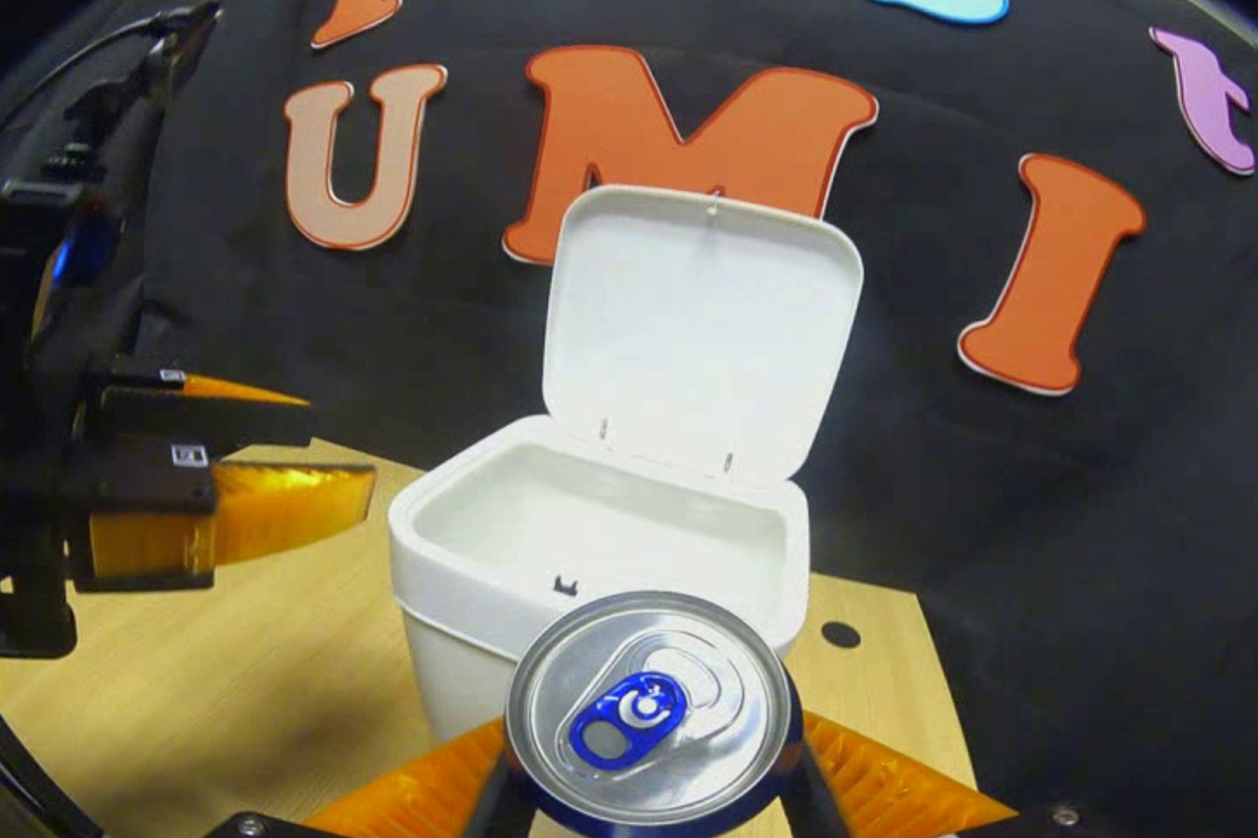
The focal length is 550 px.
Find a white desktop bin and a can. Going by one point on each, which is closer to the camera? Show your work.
White desktop bin: at (616, 497), depth ≈ 38.5 cm
Can: at (655, 722), depth ≈ 10.7 cm
Depths: 10.7 < 38.5
Answer: can
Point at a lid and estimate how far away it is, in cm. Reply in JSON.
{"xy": [701, 280], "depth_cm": 31.1}
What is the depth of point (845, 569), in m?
0.685
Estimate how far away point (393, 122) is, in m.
0.461
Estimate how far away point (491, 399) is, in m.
0.662
